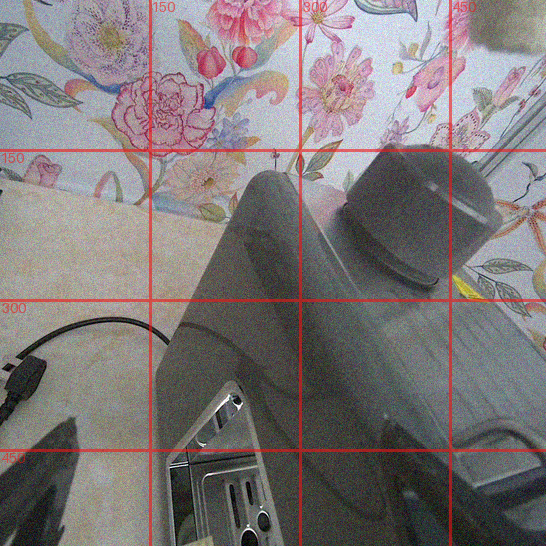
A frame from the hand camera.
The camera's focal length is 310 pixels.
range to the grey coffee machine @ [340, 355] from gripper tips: 4.8 centimetres
